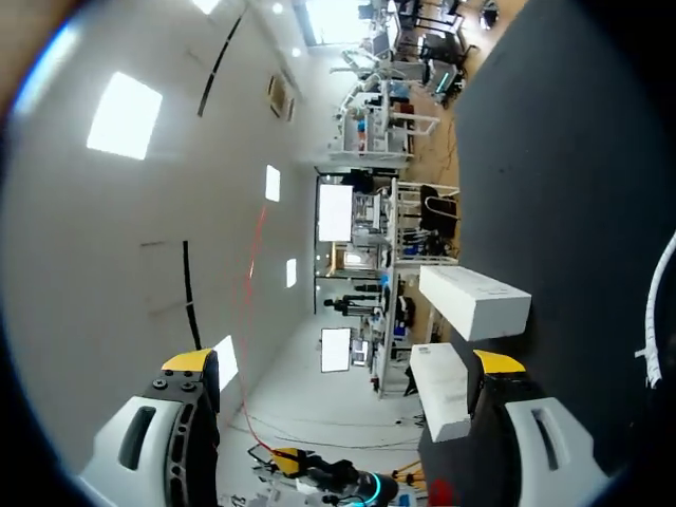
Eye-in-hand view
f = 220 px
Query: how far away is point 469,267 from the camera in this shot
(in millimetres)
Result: 458 millimetres
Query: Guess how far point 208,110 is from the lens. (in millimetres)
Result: 1642 millimetres
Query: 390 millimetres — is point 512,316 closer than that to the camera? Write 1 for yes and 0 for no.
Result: 1
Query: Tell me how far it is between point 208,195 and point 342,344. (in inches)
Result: 91.2 inches
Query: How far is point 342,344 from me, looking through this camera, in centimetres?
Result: 257.3 centimetres
